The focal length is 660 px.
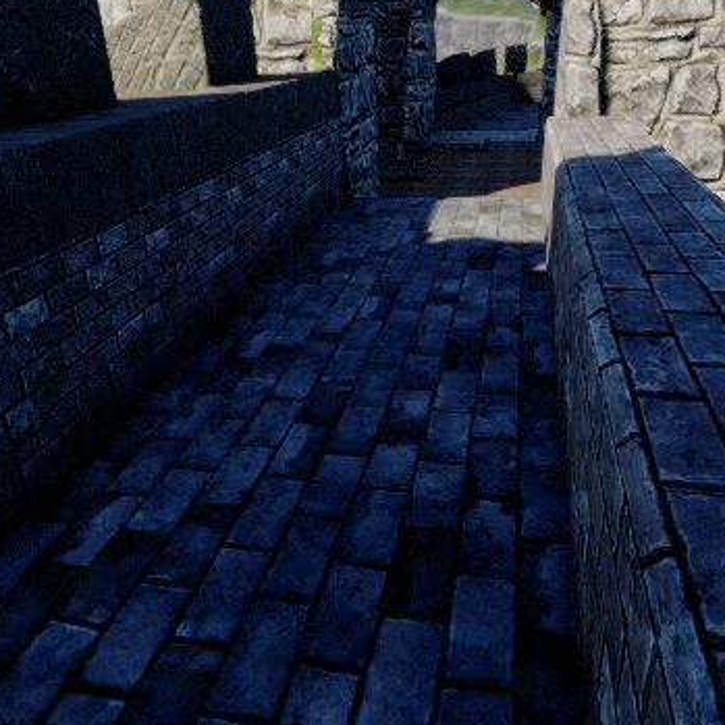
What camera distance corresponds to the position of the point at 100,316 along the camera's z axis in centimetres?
386

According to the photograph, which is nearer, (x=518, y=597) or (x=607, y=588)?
(x=607, y=588)

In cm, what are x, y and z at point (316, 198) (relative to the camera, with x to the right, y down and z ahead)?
(-55, -198, 788)

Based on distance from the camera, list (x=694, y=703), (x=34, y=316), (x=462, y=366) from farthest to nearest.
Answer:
(x=462, y=366) > (x=34, y=316) > (x=694, y=703)

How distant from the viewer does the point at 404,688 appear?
2382mm

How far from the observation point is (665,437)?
186 cm

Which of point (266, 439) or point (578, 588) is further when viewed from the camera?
point (266, 439)

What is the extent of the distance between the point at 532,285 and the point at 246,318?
8.34 feet

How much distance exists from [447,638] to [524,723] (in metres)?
0.40

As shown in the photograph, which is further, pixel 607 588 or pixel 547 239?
pixel 547 239

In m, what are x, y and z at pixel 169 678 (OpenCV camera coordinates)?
(-0.71, 1.15, 2.48)

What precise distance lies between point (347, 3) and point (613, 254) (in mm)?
6851

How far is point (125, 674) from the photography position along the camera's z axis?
249cm

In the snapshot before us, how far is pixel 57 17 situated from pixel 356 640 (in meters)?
4.18

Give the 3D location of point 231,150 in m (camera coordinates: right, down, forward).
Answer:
(-1.09, -1.77, 5.46)

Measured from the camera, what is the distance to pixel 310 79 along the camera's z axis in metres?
7.37

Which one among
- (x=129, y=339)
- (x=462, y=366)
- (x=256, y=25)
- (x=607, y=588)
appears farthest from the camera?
(x=256, y=25)

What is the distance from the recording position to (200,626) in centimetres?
266

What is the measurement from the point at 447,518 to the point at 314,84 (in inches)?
235

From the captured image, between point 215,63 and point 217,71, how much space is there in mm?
80

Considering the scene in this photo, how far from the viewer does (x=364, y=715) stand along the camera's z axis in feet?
7.56

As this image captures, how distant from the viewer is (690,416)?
1.94 meters

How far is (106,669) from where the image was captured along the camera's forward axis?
2.51 m
